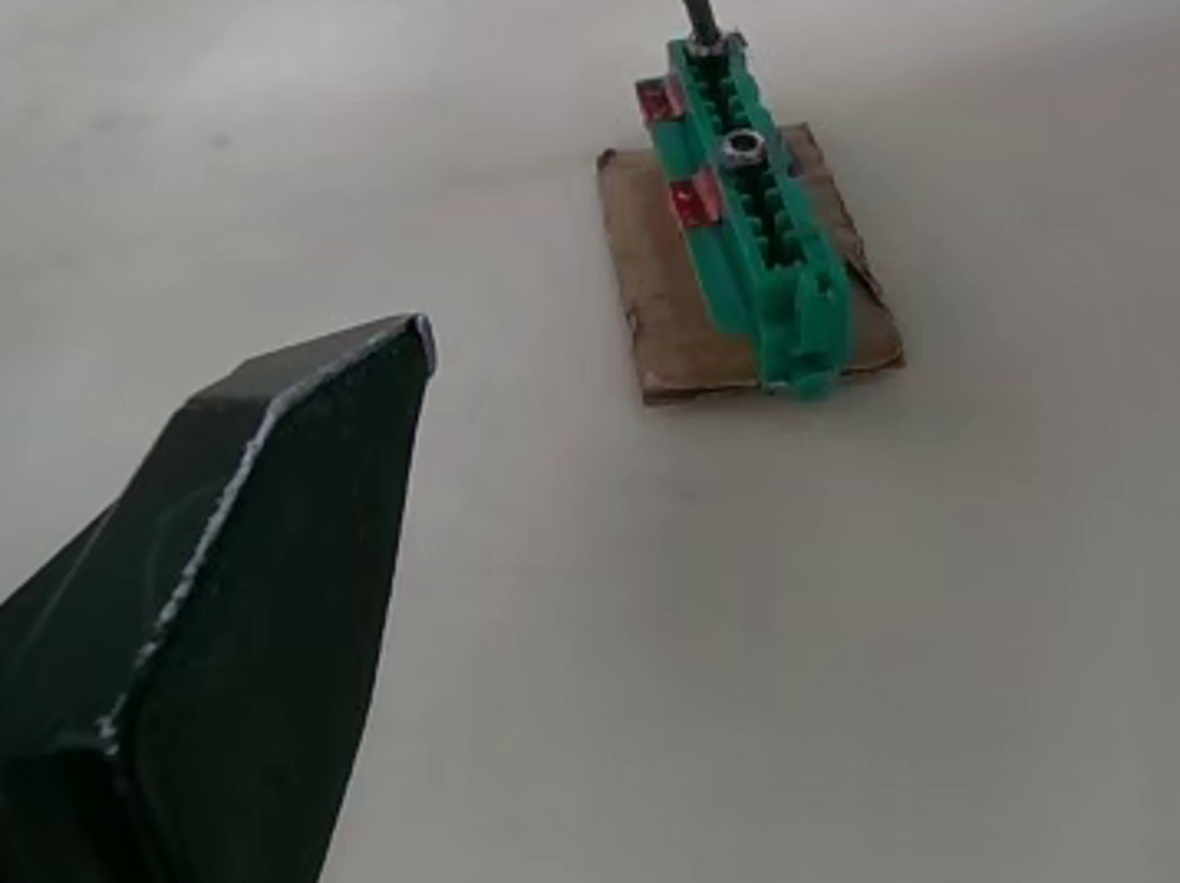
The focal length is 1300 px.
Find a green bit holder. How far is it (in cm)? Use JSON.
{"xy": [769, 271], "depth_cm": 13.2}
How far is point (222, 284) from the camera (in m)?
0.150
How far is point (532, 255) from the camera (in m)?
0.153
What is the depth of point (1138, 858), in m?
0.106
